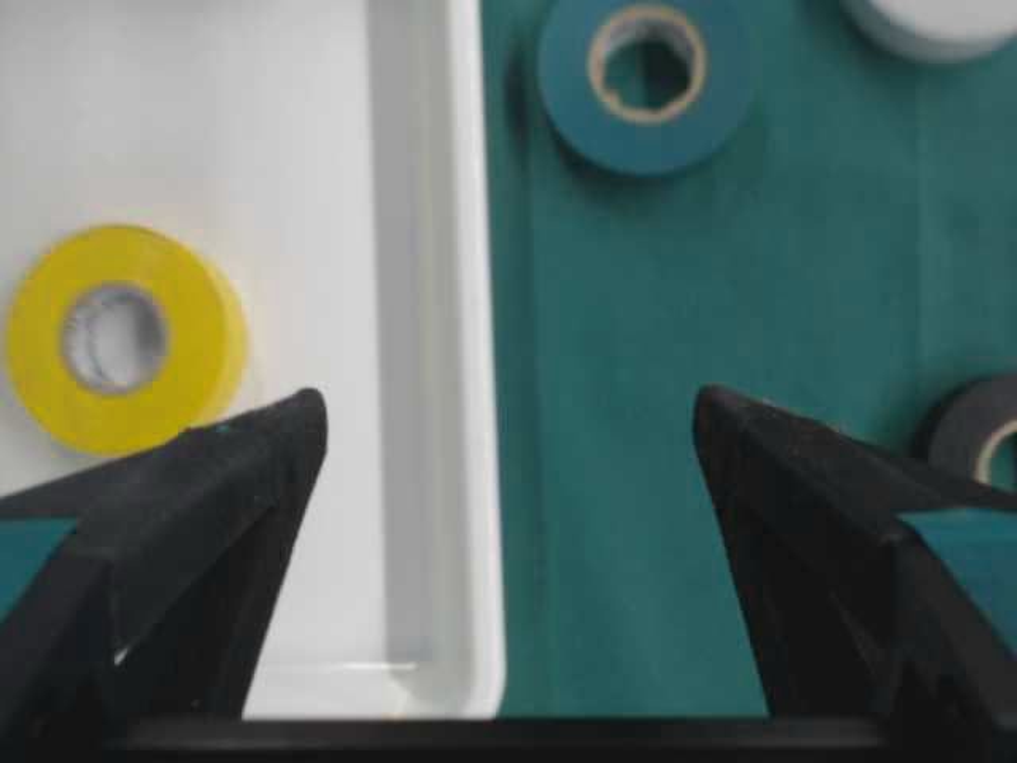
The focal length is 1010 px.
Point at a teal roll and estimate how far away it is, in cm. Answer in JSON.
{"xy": [626, 139], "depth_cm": 32.6}
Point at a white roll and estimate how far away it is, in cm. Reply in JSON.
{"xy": [919, 30], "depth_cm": 32.3}
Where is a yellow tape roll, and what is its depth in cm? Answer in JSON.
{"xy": [118, 266], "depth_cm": 32.6}
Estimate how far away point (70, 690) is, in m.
0.089
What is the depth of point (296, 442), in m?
0.148
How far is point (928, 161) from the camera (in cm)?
33.8
